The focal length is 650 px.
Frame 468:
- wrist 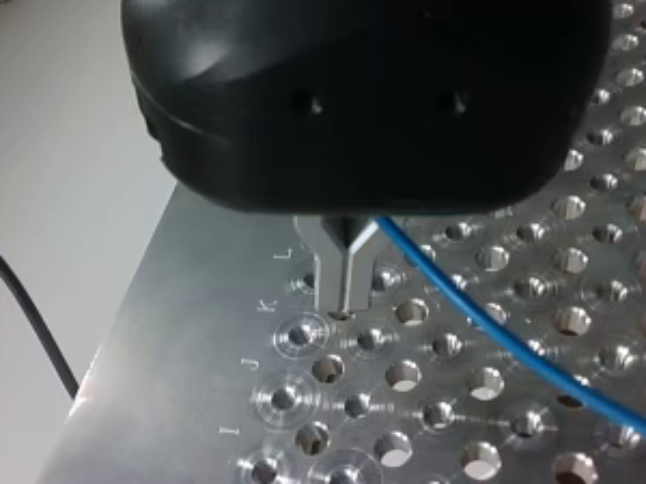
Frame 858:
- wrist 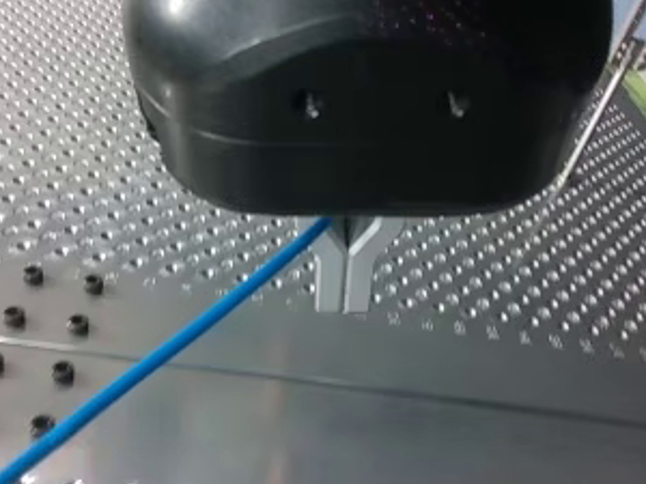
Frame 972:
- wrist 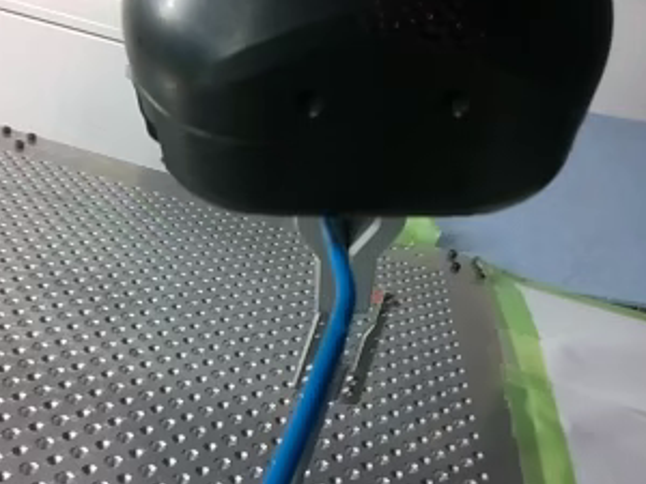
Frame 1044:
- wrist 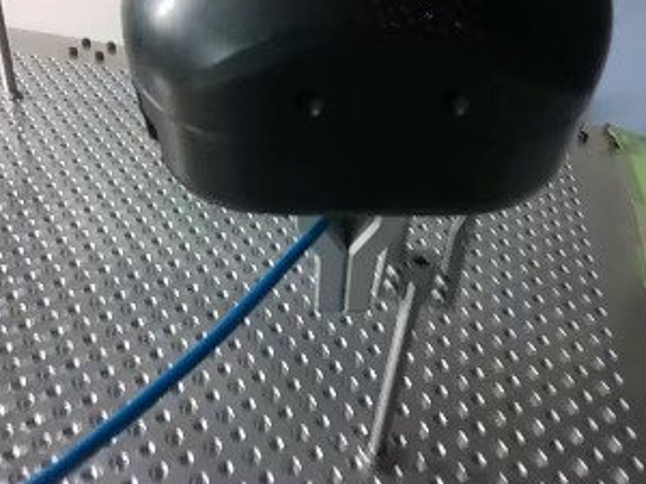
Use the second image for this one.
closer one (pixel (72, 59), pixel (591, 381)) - Pixel (591, 381)
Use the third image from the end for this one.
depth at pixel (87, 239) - 36.8 centimetres
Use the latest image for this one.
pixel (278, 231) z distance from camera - 47.8 centimetres
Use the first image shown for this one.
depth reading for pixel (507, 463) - 15.1 centimetres
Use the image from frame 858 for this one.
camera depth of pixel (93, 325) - 31.9 centimetres
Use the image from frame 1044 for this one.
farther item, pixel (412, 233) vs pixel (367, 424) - Pixel (412, 233)
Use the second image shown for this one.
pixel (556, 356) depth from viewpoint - 38.5 centimetres
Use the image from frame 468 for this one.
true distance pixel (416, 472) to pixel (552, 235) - 7.9 centimetres
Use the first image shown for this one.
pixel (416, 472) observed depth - 15.3 centimetres
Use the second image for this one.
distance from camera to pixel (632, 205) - 56.1 centimetres
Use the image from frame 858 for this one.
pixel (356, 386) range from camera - 32.8 centimetres
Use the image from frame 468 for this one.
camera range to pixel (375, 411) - 16.5 centimetres
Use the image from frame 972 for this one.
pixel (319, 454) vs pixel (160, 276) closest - Pixel (319, 454)
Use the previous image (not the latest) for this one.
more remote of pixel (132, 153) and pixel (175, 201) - Pixel (132, 153)
